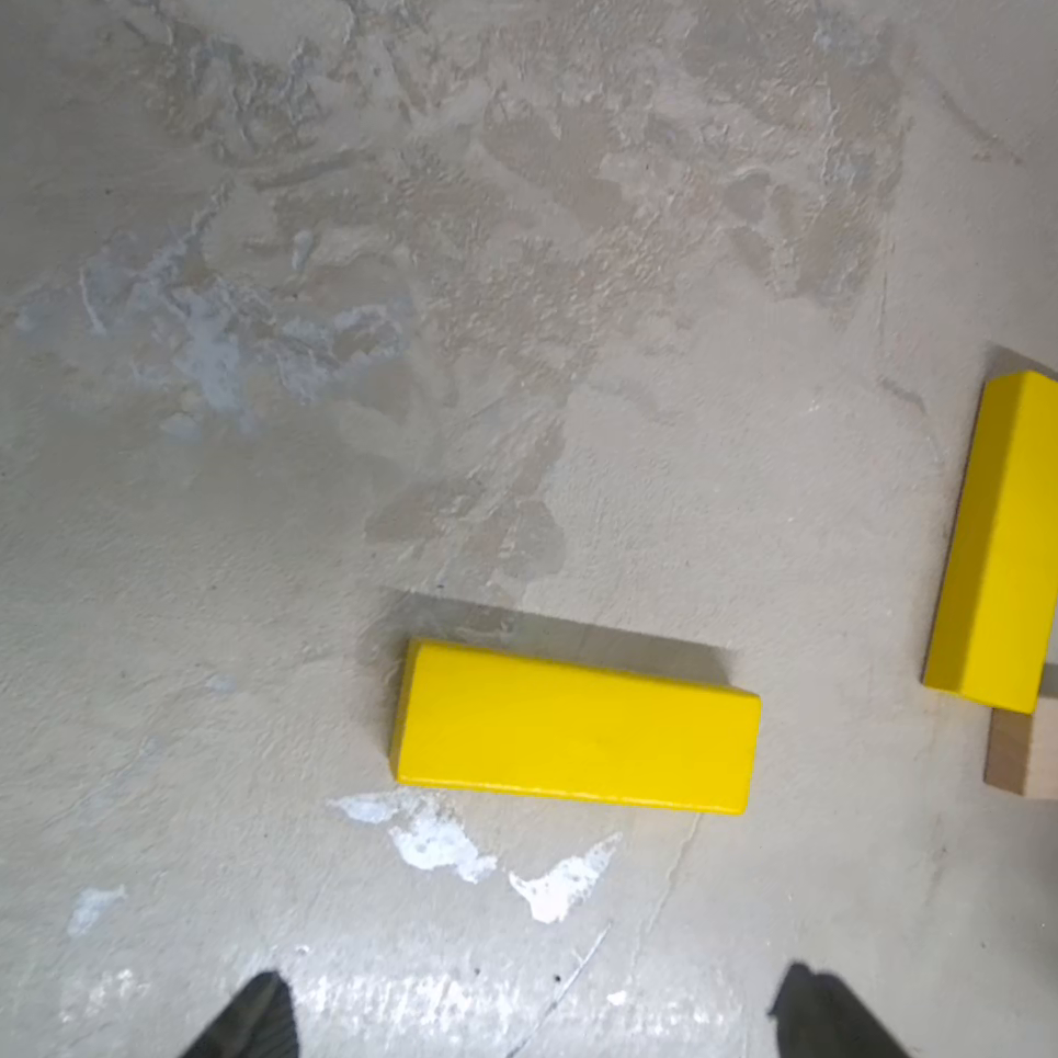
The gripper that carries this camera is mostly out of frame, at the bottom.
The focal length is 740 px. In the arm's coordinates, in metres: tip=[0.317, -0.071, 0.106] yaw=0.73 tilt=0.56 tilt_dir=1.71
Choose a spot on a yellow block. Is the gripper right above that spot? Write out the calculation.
Yellow block: at (511, 725)
Going straight down, the gripper lands at: (437, 809)
Offset right in the image ≈ 0.014 m
Offset up in the image ≈ 0.021 m
Image right, in the arm's axes = (cos(yaw), sin(yaw)) = (cos(0.73), sin(0.73)) = (0.745, 0.667)
Image up, in the arm's axes = (-sin(yaw), cos(yaw)) = (-0.667, 0.745)
Move = offset right × image right + offset up × image up = 0.014 × (0.745, 0.667) + 0.021 × (-0.667, 0.745) = (-0.004, 0.025) m
Target = tip + move = (0.317, -0.071) + (-0.004, 0.025) = (0.313, -0.046) m
Length of the move = √((-0.004)² + 0.025²) = 0.025 m
Lined up (within 0.02 m)? 0.025 ≥ 0.02, so no
